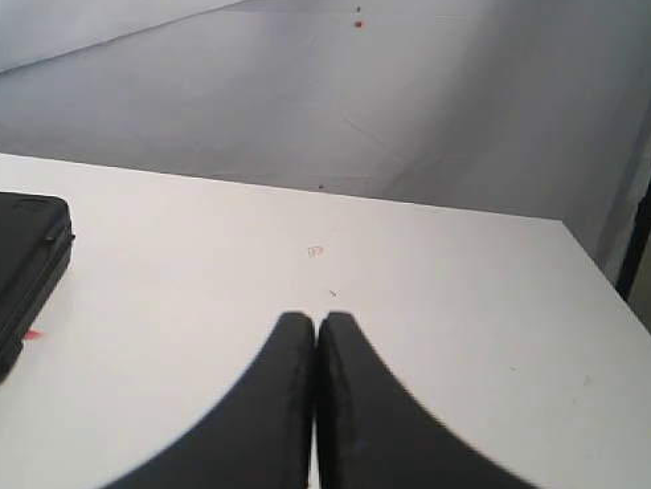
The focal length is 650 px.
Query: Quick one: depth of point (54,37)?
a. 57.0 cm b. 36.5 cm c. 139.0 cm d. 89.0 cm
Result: d
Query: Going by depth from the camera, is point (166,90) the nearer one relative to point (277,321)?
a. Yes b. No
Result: b
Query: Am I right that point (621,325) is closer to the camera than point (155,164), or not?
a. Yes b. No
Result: a
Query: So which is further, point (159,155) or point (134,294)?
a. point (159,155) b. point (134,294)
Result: a
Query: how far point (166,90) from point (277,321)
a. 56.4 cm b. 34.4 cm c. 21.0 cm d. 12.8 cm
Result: a
